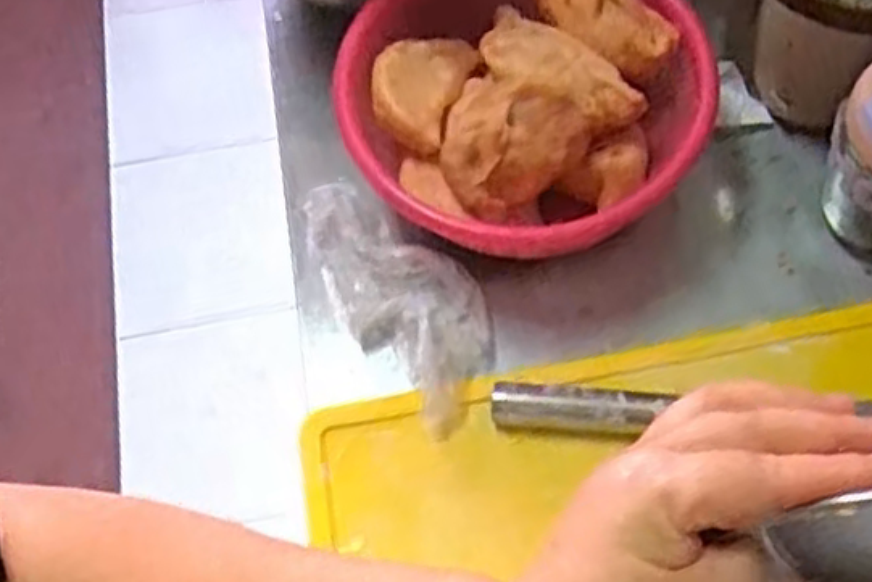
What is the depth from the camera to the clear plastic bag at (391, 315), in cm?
61.3
